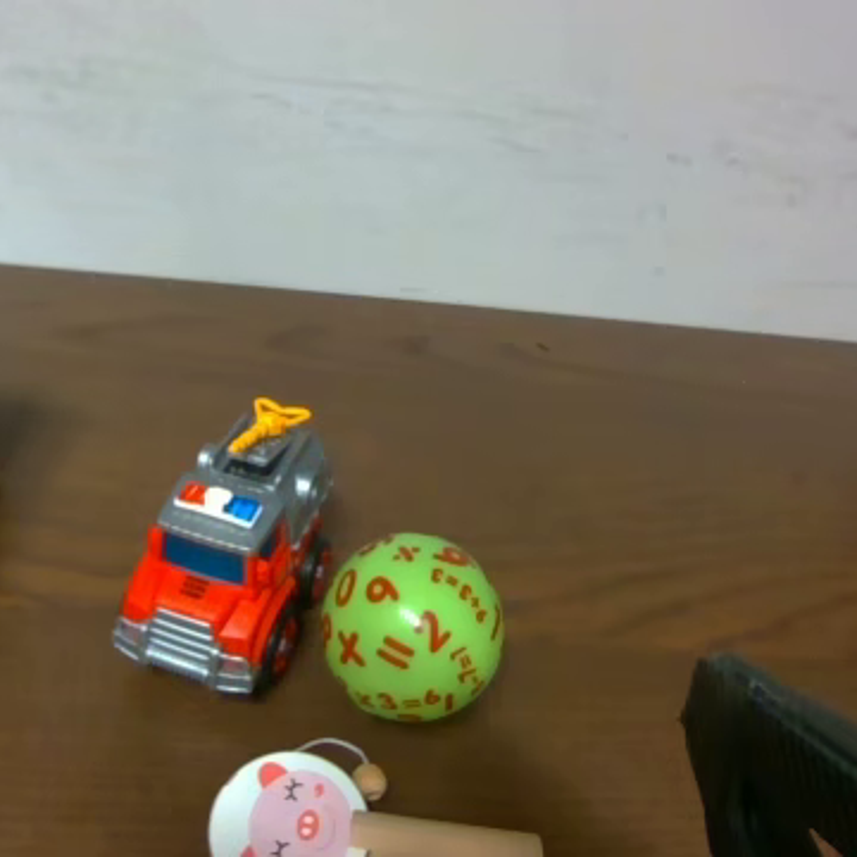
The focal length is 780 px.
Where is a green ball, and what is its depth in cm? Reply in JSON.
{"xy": [410, 620], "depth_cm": 25.0}
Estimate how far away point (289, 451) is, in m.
0.30
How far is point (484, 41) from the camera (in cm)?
50.6
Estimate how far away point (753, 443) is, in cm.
47.3
